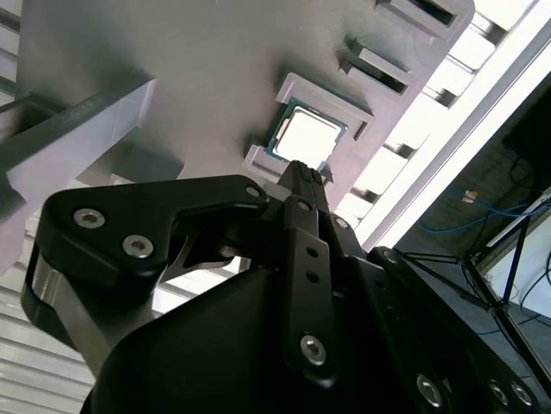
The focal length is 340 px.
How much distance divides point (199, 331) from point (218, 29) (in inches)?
6.69

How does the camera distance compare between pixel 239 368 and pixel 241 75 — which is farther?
pixel 241 75

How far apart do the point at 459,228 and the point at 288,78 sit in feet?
4.234

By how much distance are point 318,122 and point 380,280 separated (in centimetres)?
12.3

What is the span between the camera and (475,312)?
1509 mm

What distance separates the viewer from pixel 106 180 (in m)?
0.241

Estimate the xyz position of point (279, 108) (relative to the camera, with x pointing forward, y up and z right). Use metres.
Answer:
(0.206, 0.058, 0.003)

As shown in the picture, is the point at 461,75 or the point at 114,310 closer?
the point at 114,310

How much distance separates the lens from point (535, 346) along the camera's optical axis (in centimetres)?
152.6

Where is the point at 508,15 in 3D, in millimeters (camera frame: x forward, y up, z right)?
(182, 102, 126)

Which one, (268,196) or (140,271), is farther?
(268,196)

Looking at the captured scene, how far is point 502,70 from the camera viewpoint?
19.6cm

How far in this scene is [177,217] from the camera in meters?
0.090

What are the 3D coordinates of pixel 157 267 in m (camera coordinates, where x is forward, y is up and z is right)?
(0.073, -0.013, -0.025)

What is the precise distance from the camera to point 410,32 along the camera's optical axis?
181mm

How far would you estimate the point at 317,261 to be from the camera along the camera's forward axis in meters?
0.091

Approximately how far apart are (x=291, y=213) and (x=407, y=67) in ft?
0.430

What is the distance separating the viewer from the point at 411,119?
213mm

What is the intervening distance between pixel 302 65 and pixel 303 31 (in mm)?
17

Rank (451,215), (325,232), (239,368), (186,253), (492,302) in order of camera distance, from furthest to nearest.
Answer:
(451,215), (492,302), (325,232), (186,253), (239,368)

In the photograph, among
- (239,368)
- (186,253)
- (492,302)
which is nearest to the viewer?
(239,368)

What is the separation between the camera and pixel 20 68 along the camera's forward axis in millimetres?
201

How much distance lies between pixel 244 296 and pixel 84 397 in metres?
0.443
